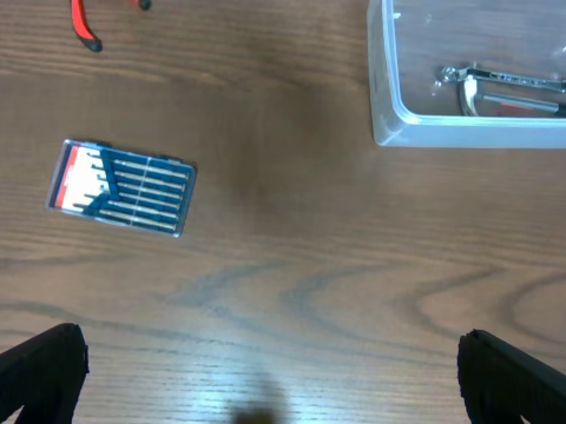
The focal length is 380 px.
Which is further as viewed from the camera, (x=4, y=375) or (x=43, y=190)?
(x=43, y=190)

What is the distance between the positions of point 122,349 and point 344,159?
0.280 m

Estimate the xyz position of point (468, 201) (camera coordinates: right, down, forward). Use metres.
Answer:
(0.188, -0.010, 0.391)

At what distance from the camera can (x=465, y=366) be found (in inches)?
3.67

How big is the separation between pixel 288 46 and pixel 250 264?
0.762 feet

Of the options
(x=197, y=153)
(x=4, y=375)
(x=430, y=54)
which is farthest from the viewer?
(x=430, y=54)

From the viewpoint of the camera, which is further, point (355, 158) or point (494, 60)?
point (494, 60)

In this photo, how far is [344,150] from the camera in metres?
0.392

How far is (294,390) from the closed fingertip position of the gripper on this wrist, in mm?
288

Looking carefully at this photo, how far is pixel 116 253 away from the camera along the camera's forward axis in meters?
0.361

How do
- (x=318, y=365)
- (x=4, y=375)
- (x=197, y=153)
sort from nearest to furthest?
(x=4, y=375) → (x=318, y=365) → (x=197, y=153)

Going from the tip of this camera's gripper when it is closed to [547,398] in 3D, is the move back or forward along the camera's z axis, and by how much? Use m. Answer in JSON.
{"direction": "back", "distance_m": 0.030}

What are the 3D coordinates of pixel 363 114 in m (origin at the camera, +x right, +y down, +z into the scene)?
(0.083, -0.101, 0.399)

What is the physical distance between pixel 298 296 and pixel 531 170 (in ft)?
0.902

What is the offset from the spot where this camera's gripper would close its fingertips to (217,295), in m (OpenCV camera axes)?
(-0.059, 0.045, 0.266)

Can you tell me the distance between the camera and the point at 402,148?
39.6cm

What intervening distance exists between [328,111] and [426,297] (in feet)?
0.688

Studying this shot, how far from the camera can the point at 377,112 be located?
0.369 metres

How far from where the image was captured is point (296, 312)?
363mm

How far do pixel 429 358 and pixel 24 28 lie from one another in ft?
1.733

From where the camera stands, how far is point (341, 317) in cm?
36.5

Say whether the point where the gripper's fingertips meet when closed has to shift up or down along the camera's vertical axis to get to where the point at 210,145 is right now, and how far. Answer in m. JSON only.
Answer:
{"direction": "up", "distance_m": 0.101}

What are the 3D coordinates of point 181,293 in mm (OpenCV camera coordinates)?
(-96, 77, 359)

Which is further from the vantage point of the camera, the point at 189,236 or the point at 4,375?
the point at 189,236

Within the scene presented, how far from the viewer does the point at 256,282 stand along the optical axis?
1.198 ft

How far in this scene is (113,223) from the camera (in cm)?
36.4

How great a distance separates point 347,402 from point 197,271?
0.606ft
